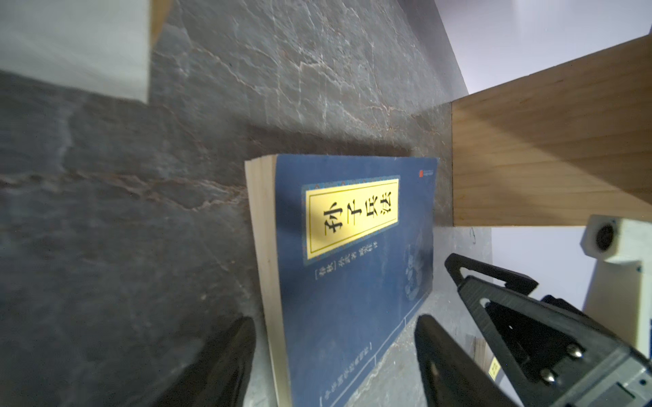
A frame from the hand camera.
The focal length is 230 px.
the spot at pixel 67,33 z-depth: 6.6 cm
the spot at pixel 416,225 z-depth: 19.7 cm
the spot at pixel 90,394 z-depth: 6.5 cm
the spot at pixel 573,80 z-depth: 28.2 cm
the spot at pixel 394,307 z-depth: 16.9 cm
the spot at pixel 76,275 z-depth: 6.4 cm
